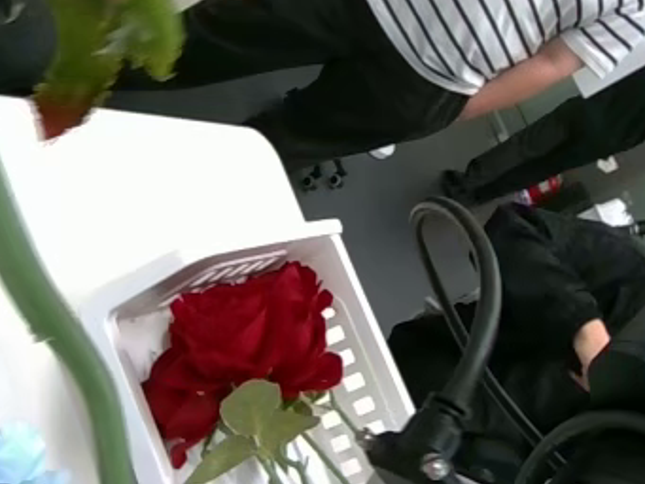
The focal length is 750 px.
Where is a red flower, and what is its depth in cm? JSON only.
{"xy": [280, 328], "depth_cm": 55.2}
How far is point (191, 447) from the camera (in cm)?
57.8
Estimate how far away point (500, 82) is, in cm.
151.4
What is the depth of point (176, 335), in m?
0.559
